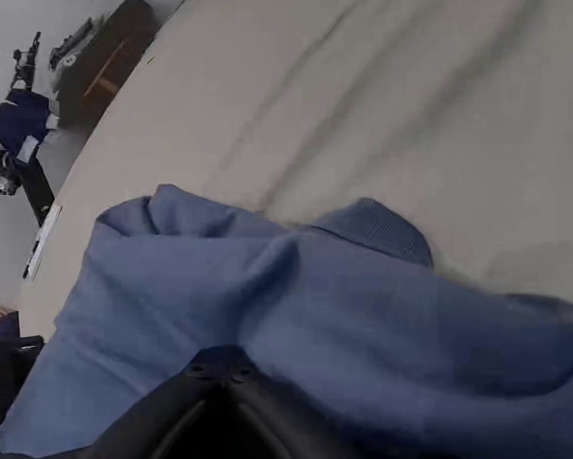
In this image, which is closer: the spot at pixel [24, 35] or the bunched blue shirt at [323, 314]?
Going with the bunched blue shirt at [323, 314].
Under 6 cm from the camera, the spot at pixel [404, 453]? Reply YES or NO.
NO
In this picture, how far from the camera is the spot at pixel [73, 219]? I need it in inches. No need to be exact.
About 19 in.
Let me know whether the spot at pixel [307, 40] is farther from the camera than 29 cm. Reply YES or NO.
NO
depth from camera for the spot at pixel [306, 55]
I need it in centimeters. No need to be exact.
I'd estimate 20 cm.
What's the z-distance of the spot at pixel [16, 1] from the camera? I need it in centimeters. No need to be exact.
Looks like 119 cm.
